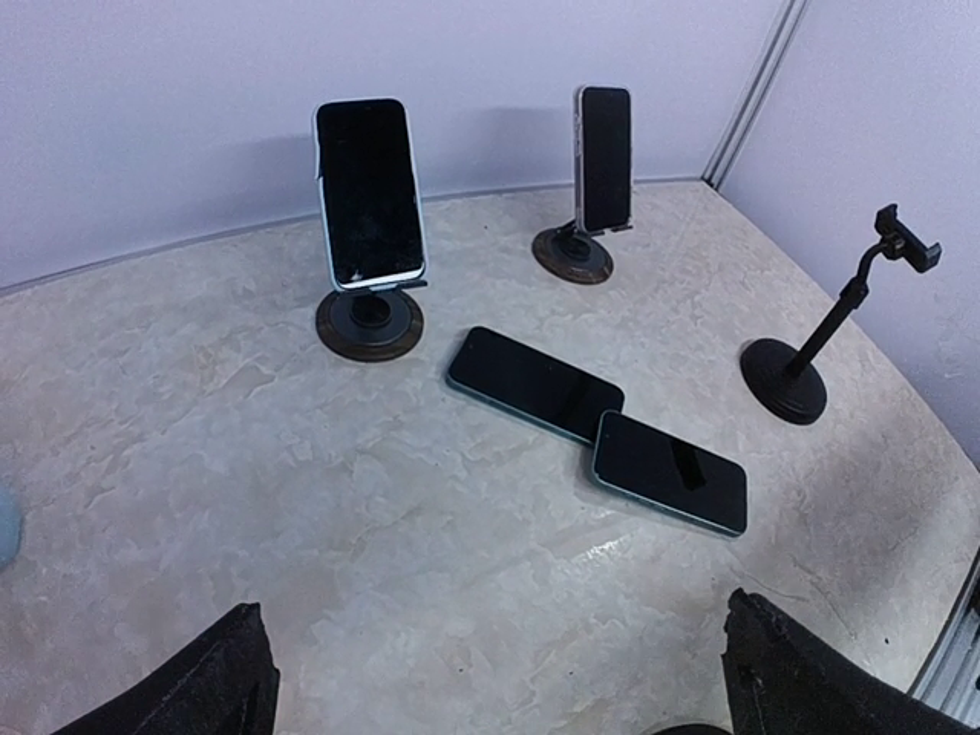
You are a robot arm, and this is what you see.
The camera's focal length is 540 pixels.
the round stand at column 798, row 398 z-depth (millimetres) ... 506
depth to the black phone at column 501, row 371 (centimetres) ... 44.5
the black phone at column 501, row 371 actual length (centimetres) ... 12.9
